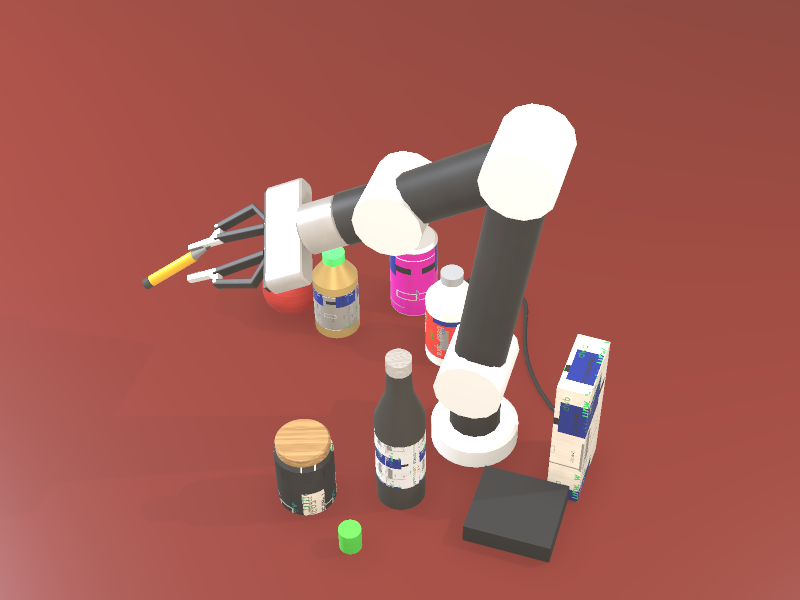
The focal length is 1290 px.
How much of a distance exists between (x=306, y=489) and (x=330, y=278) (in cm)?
32.0

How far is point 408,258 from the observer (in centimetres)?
172.5

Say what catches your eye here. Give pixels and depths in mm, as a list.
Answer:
- bottle (336, 295): 1718 mm
- box (516, 513): 1514 mm

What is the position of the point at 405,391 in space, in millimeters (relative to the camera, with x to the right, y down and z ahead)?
(6, 102, 1437)

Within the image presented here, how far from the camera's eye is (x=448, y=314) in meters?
1.661

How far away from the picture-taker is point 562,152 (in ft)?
4.273

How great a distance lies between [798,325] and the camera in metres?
1.778

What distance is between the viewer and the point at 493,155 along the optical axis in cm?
128.4

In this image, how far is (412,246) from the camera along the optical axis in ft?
4.785

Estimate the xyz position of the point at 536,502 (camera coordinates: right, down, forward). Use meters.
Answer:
(0.162, 0.240, 1.525)

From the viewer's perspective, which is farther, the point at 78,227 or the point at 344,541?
the point at 78,227

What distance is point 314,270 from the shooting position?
1.732 m

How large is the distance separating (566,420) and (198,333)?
571mm

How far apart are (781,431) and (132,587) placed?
825mm

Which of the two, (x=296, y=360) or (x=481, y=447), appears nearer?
(x=481, y=447)

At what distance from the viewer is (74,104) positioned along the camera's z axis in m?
2.195

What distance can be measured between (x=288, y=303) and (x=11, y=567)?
19.80 inches
